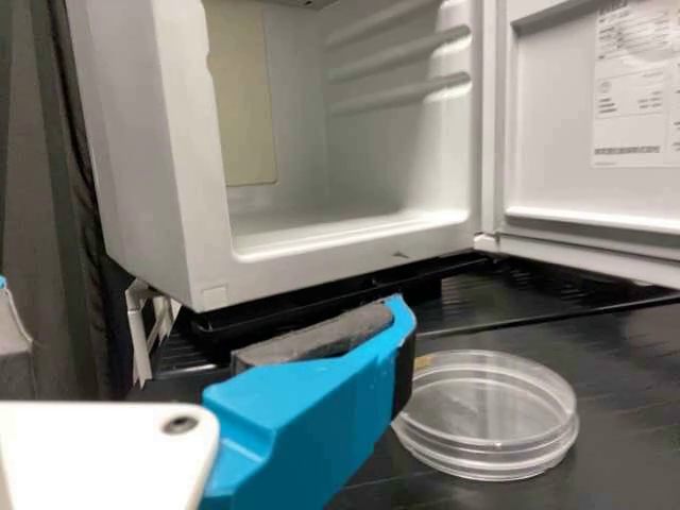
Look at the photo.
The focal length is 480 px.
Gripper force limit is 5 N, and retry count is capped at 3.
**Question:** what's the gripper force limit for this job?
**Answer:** 5 N

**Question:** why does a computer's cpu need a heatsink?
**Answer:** It draws heat away from the CPU so it doesn't overheat or slow down.

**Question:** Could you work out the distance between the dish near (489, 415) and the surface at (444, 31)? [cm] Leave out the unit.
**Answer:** 40.1

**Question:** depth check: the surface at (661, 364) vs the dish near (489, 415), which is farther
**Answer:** surface at (661, 364)

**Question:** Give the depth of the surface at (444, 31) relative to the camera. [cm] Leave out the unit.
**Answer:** 49.9

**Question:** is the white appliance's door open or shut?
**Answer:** The door is open.

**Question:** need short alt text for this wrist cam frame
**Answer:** Blue gripper near a clear dish and white appliance

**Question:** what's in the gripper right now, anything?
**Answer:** Nothing visible

